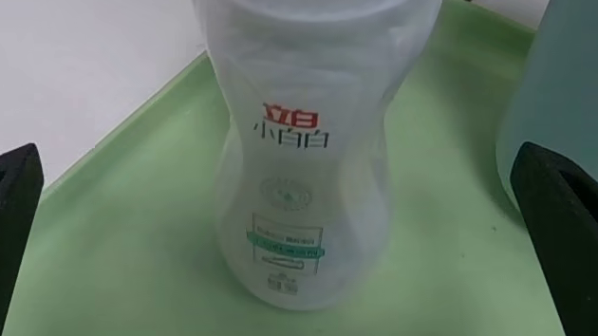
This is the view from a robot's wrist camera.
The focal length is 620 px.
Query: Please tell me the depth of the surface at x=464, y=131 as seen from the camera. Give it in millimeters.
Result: approximately 235 millimeters
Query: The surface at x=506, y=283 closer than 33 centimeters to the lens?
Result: yes
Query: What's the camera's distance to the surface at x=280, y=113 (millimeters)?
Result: approximately 115 millimeters
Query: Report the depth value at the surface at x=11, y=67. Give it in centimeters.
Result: approximately 24.4 centimeters
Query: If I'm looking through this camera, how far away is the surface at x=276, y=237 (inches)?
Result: approximately 6.0 inches
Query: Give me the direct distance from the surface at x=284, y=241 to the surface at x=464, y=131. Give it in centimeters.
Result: approximately 10.9 centimeters
